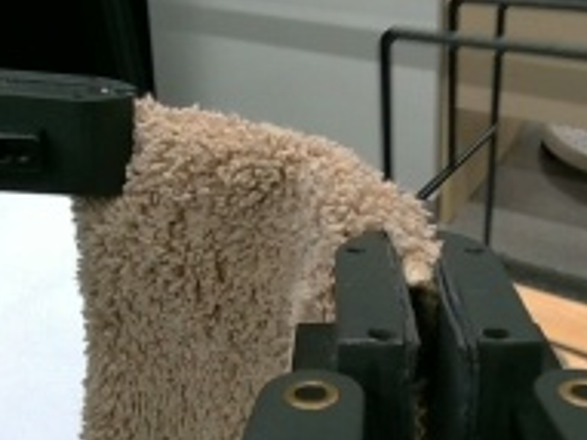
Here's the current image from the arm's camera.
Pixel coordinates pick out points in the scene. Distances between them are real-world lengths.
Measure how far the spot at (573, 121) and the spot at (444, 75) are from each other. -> It comes to 0.3 m.
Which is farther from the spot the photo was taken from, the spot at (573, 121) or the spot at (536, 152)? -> I'd go with the spot at (536, 152).
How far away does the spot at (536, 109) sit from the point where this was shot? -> Maybe 1.5 m.
